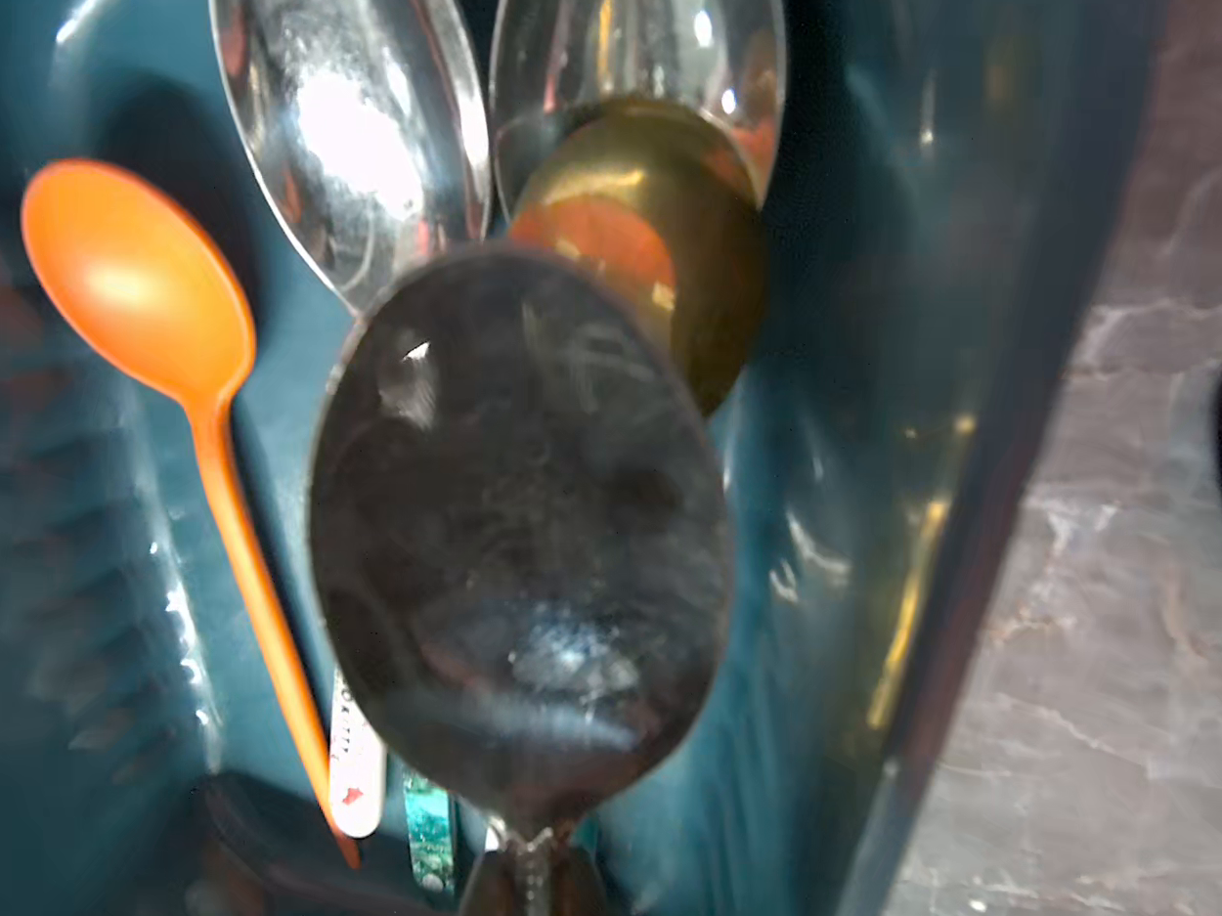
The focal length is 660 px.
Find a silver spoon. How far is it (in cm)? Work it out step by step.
Position in the image: (625, 21)
Edges: (491, 76), (785, 76)
Size in the image = 785 - 491 = 294 px
Physical size ~ 4.0 cm
Depth = focal length * physical size / size in the image = 660 * 4.0 / 294 = 9.0 cm
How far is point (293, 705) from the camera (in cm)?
16.8
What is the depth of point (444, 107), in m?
0.096
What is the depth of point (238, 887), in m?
0.189
